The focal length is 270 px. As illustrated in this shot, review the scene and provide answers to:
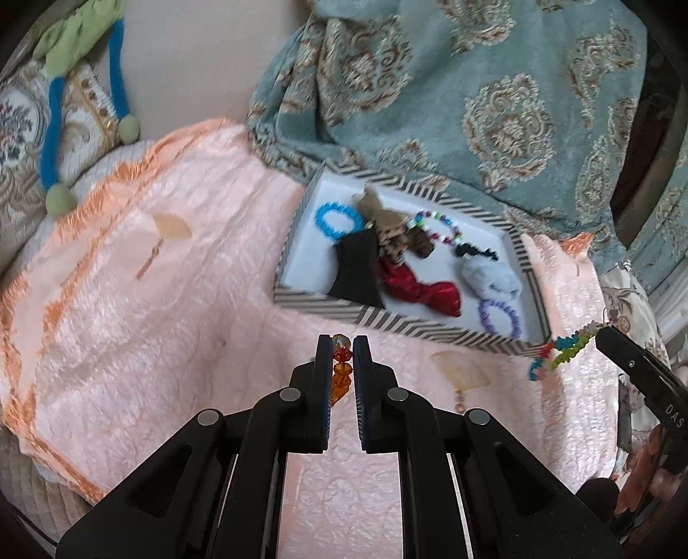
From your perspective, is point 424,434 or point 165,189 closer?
point 424,434

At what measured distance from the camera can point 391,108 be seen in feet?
1.23

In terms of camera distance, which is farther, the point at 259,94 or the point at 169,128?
the point at 169,128

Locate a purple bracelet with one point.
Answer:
[498, 318]

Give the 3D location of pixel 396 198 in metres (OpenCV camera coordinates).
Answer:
(0.084, -0.124, 0.379)

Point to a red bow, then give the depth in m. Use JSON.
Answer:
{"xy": [423, 290], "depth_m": 0.262}

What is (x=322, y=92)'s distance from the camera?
34.2 cm

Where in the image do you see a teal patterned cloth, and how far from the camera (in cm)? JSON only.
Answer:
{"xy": [472, 108], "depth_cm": 35.2}

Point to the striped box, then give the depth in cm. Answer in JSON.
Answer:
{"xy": [387, 316], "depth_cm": 22.5}

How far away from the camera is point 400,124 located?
39.5 cm

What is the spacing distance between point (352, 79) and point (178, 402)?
50.2 centimetres

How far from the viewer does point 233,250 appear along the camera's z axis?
0.807 feet

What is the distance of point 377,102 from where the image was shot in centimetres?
37.0

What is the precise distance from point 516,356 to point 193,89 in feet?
2.43

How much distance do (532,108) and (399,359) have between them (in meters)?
0.52

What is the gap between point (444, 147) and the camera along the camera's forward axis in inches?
15.65

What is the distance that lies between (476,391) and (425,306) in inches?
4.24

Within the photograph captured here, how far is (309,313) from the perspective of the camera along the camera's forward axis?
0.24 metres

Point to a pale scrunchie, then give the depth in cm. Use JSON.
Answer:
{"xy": [490, 277], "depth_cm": 27.3}

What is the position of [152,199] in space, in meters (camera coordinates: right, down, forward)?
(-0.264, -0.115, 0.290)

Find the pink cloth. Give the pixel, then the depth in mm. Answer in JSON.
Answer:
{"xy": [171, 301], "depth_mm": 221}

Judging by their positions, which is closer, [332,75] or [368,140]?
[332,75]

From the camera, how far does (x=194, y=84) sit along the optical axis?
0.38 metres
